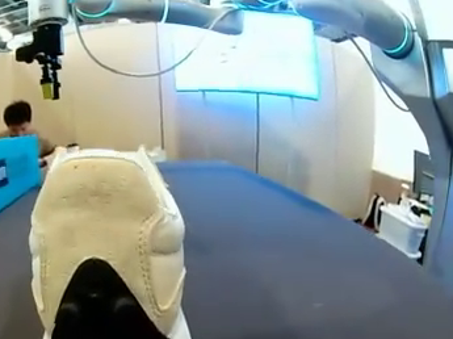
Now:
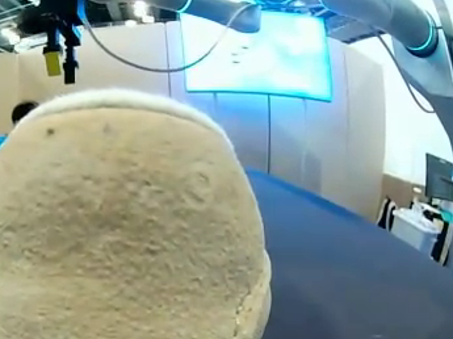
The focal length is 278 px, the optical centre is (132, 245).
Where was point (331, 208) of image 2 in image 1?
[303, 202]
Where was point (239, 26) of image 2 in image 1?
[222, 30]
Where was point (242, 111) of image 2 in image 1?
[230, 109]
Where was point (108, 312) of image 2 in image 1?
[86, 247]
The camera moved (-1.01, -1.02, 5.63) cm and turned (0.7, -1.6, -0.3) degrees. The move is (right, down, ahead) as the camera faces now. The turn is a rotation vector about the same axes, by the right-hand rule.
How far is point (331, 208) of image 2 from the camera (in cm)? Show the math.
In image 1: (303, 202)
Lens distortion: too large to triangulate
Depth ≈ 41.7 cm
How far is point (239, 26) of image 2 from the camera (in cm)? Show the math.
In image 1: (222, 30)
Lens distortion: too large to triangulate
Depth ≈ 54.9 cm
